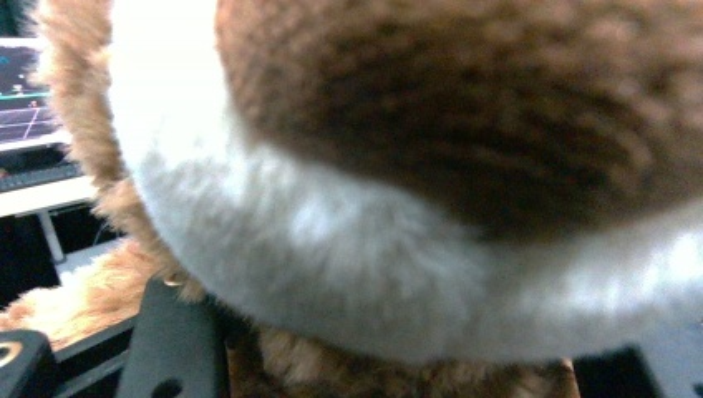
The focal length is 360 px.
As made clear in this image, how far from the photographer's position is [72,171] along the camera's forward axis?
1.244 m

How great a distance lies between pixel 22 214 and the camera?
985mm

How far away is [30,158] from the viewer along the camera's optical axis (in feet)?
4.145

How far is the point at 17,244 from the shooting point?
4.934 feet

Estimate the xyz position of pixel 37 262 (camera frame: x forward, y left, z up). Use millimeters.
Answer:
(1558, 1370, -275)

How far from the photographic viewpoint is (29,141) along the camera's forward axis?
1251 mm

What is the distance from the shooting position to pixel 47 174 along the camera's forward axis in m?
1.200

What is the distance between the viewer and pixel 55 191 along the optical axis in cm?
110.6

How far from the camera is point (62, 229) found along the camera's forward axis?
4.984 ft

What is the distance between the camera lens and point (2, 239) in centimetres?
147.1
